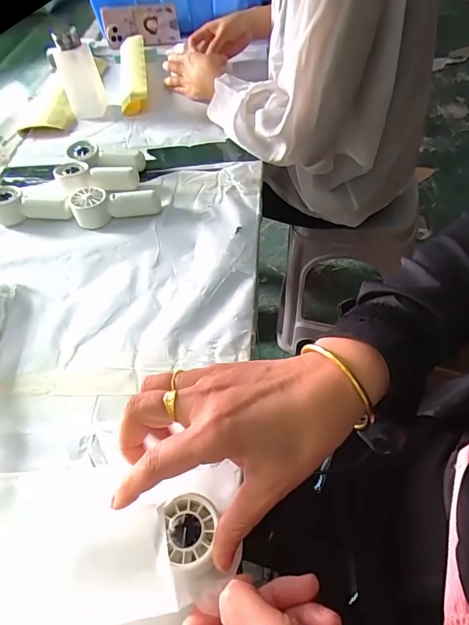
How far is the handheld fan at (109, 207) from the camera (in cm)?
53.2
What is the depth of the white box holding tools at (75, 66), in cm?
68.7
